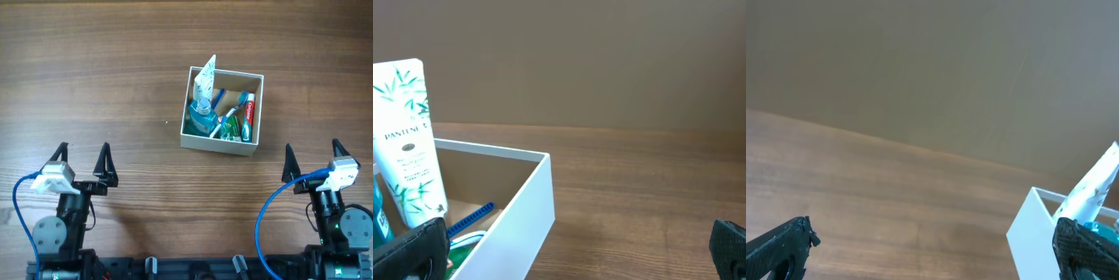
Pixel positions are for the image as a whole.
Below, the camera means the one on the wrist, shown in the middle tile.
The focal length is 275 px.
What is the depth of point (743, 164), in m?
0.485
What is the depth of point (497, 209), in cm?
38.0
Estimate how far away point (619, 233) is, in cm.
34.2
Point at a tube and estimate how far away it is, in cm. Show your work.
Location: (399, 141)
Edge pixels: (373, 64), (399, 213)
Apparent size = sqrt((399 - 373)**2 + (213 - 64)**2) = 151 px
Actual size ~ 16.2 cm
Distance from the camera = focal length * actual size / apparent size = 275 * 16.2 / 151 = 29.5 cm
